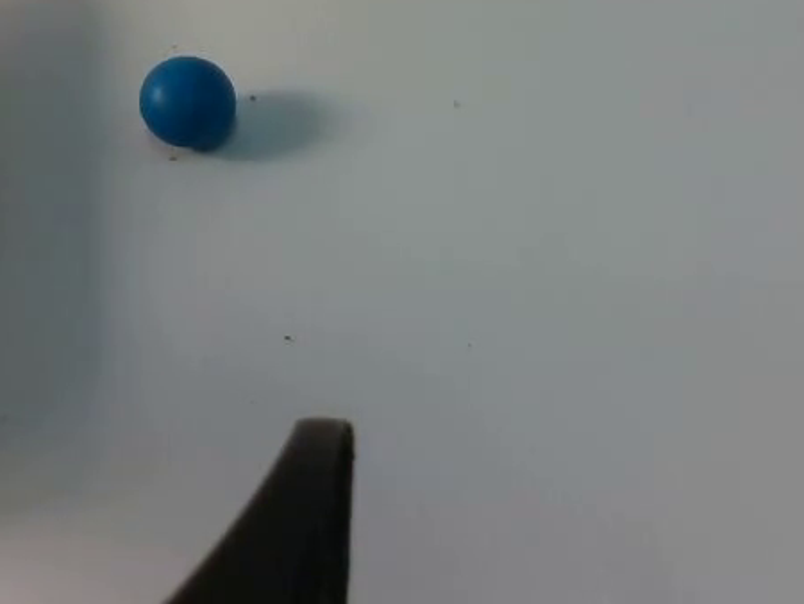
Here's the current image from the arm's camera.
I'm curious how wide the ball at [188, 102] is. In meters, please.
Approximately 0.04m.

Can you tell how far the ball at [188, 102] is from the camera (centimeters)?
Approximately 48cm.

